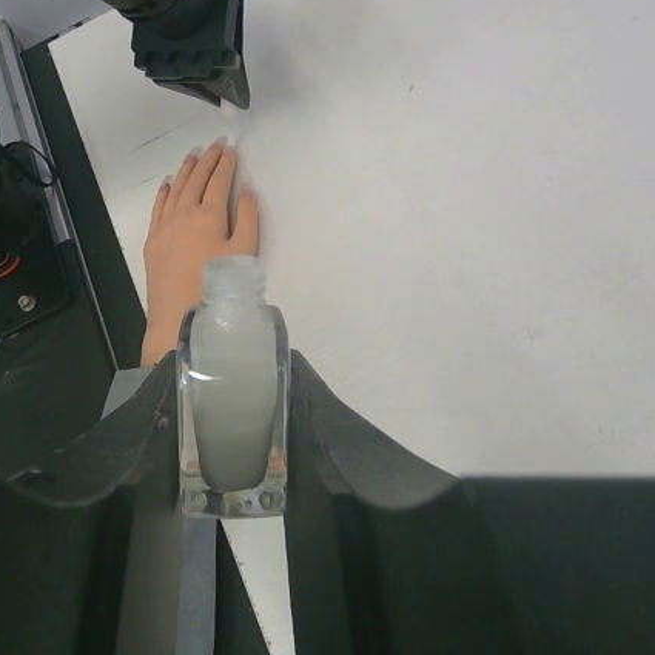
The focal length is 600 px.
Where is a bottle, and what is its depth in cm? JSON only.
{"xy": [233, 353], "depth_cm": 11.3}
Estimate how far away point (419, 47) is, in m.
0.510
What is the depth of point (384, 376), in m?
0.390
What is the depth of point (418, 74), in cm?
49.6
